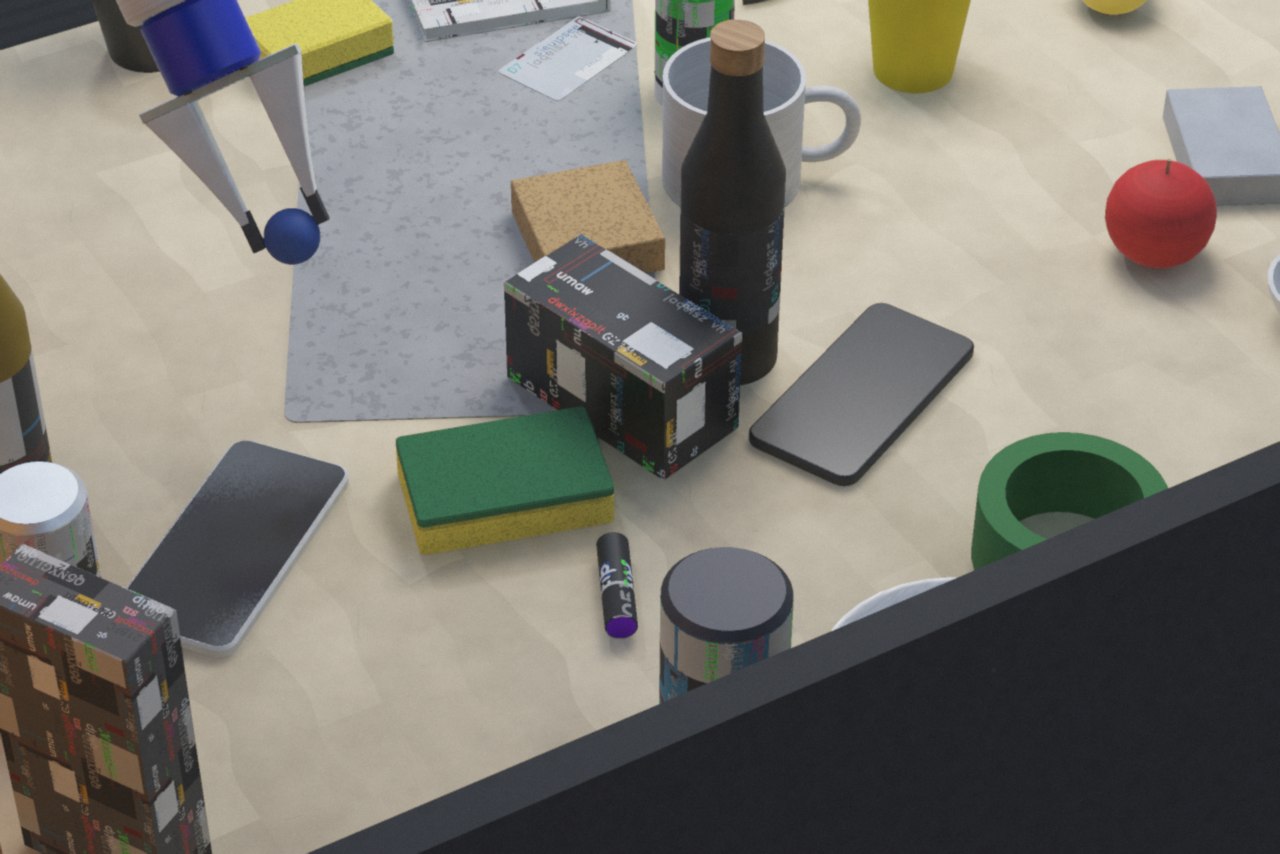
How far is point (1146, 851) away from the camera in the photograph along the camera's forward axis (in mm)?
1332

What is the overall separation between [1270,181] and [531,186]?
1.542 feet

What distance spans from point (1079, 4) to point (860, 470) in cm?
51.8

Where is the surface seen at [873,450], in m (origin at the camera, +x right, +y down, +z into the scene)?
(0.135, 0.014, 1.674)

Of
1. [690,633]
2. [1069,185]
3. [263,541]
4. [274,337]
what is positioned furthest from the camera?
[1069,185]

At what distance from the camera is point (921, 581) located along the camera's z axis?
1.578 metres

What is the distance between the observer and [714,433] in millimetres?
1680

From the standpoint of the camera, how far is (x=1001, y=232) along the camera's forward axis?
183.8 centimetres

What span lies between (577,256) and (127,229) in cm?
32.1

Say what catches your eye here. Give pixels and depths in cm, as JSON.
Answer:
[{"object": "card", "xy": [568, 58], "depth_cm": 197.4}, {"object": "box", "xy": [1227, 141], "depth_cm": 187.0}]

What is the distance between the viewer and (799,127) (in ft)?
6.000

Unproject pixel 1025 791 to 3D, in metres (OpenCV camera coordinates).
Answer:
(0.165, 0.156, 1.245)

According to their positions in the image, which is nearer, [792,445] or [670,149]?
[792,445]

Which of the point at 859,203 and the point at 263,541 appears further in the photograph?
the point at 859,203

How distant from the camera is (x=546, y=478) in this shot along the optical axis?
5.338ft

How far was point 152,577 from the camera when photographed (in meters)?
1.596

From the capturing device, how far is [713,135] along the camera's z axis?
5.331 ft

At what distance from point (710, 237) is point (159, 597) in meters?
0.370
